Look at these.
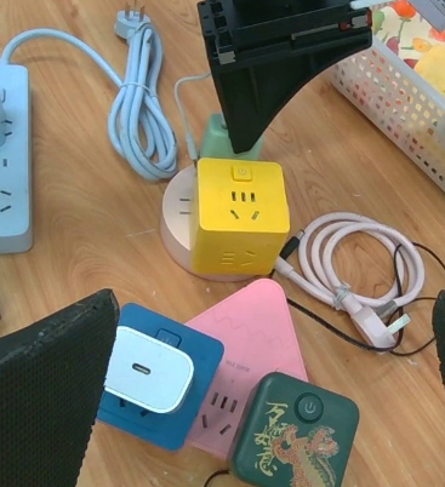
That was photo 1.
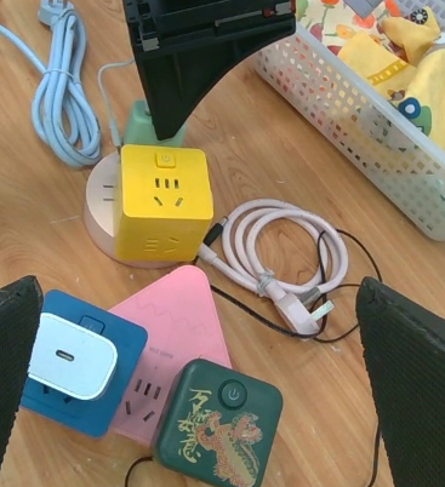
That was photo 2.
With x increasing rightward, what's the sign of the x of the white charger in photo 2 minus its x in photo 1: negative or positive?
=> negative
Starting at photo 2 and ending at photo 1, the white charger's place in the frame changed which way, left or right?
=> right
